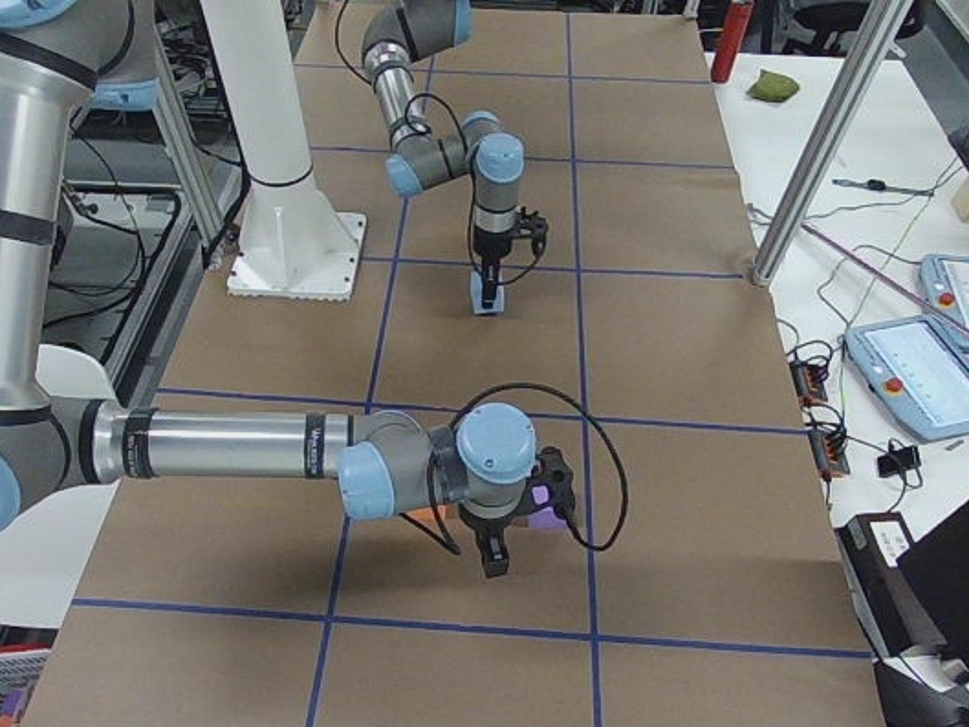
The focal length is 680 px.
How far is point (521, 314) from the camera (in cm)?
138.5
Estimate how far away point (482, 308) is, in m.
1.347
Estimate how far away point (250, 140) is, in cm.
120.0
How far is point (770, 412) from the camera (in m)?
1.240
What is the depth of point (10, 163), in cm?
54.2
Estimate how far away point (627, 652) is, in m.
0.989
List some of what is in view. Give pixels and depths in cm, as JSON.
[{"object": "green cloth pouch", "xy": [770, 86], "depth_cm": 204.1}, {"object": "red bottle", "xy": [733, 33], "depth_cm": 198.3}, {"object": "aluminium frame post", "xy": [832, 141], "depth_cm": 115.5}, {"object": "small orange circuit board", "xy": [810, 379], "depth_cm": 137.7}]
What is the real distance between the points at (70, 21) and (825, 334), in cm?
147.8
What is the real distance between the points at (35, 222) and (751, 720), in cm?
102.2
